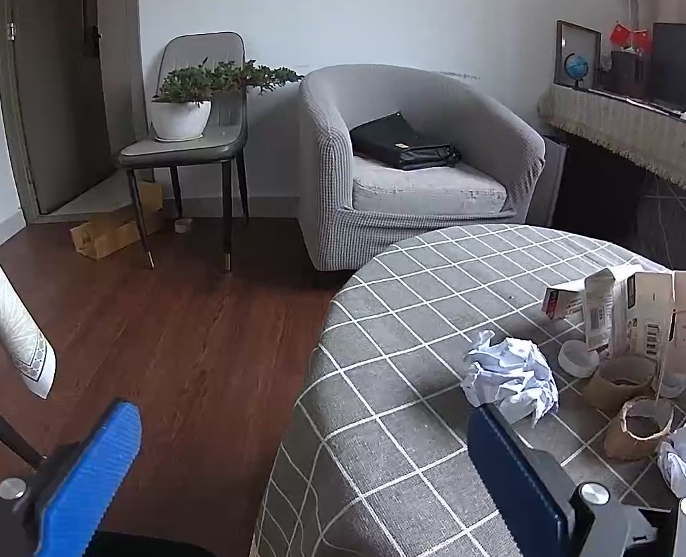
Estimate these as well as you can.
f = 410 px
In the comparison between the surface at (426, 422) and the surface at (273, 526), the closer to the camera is the surface at (426, 422).
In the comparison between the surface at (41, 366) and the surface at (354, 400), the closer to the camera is the surface at (354, 400).
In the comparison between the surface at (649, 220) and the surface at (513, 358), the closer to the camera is the surface at (513, 358).
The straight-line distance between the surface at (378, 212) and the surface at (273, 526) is 90.9 cm.
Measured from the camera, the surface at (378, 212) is 107.5 cm away.
